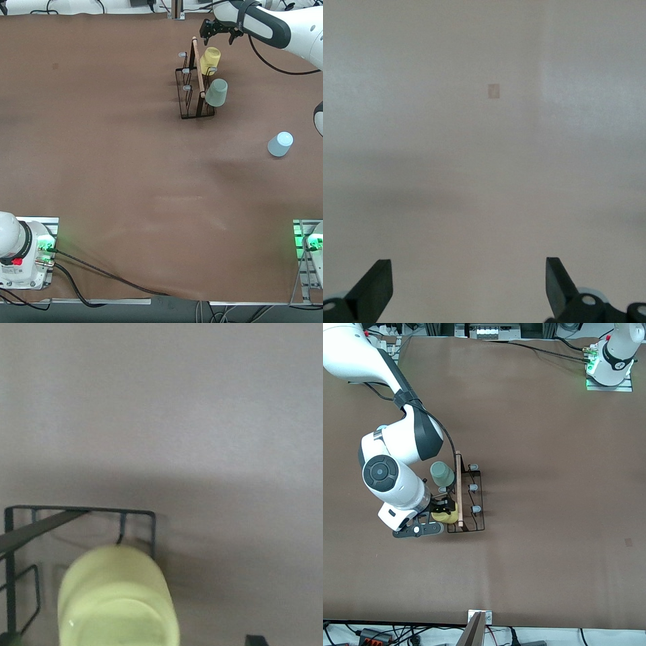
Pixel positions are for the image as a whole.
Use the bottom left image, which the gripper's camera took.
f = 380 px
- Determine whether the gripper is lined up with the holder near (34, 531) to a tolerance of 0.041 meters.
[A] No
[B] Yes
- [A] No
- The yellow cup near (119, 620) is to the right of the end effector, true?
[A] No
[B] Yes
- [A] No
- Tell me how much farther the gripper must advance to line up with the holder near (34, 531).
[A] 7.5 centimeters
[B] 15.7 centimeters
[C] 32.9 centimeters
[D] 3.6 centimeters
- [A] 7.5 centimeters
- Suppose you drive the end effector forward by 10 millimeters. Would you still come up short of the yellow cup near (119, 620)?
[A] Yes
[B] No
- [A] Yes
